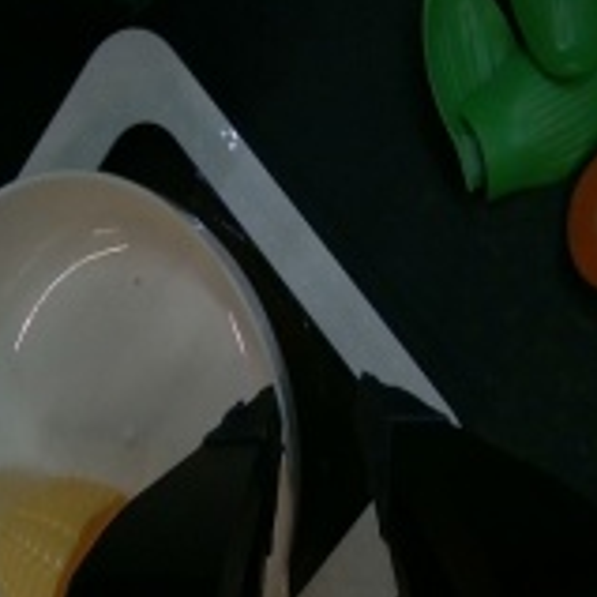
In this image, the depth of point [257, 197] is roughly 7 in.
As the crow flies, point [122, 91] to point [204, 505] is 5 in.
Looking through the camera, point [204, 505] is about 3 in away.
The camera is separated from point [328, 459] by 7 in.
